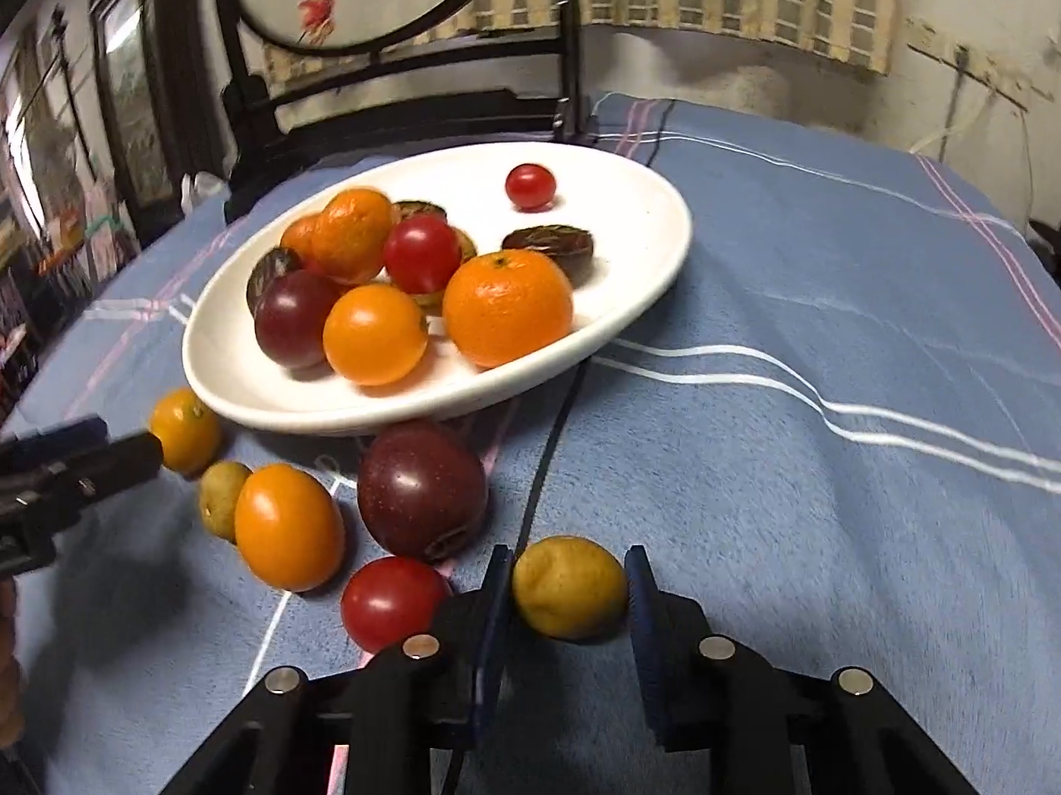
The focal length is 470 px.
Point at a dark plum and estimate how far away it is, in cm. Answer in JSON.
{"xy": [421, 490], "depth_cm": 11.4}
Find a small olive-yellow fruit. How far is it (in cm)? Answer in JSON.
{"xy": [222, 499], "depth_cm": 12.8}
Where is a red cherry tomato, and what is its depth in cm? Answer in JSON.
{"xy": [393, 604], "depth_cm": 10.4}
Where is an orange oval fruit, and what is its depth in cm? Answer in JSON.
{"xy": [288, 527], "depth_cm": 10.9}
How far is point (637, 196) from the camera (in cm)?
22.2
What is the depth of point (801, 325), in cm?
19.3
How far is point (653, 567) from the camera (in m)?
0.13
